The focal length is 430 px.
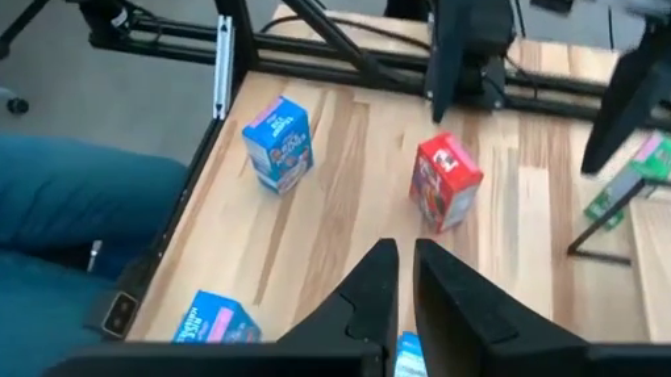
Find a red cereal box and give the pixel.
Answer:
[446, 183]

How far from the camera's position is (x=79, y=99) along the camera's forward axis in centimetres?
190.4

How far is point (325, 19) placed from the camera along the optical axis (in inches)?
24.85

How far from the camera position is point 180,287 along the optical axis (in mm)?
549

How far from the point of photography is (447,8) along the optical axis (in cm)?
19.3

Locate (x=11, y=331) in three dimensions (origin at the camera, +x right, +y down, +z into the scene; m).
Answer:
(-0.471, 0.209, 0.649)

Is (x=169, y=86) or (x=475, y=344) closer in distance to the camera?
(x=475, y=344)

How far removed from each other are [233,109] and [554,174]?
1.677 ft

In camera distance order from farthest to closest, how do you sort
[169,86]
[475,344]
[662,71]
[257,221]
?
[169,86] → [257,221] → [662,71] → [475,344]

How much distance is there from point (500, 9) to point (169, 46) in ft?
1.830

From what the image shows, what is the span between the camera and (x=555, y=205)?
584 mm

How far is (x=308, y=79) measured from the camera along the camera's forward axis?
727 mm

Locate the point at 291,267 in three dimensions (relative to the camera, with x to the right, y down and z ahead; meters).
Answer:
(-0.056, 0.102, 0.557)

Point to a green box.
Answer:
(636, 176)

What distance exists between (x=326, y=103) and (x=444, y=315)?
0.650 m

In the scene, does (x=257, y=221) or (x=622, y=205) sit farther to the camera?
(x=257, y=221)

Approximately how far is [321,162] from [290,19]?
321 mm

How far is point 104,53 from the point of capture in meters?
2.050

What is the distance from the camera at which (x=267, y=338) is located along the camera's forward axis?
1.679ft
